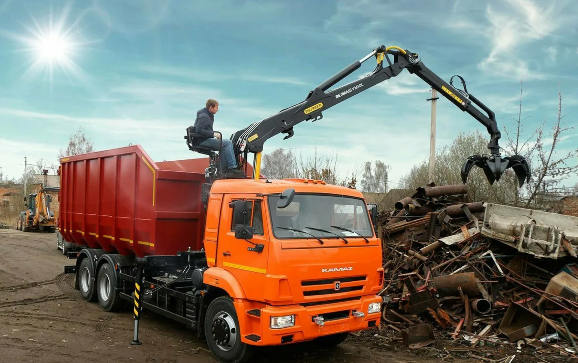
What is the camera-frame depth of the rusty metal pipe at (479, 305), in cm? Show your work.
Edge pixels: (470, 306), (491, 306)
Real size parallel to the image plane ≈ 36.9 cm
Apparent size = 491 - 470 = 21 px
Focal length ≈ 460 px
Distance from the camera = focal length * real size / apparent size = 460 * 36.9 / 21 = 808.3 cm
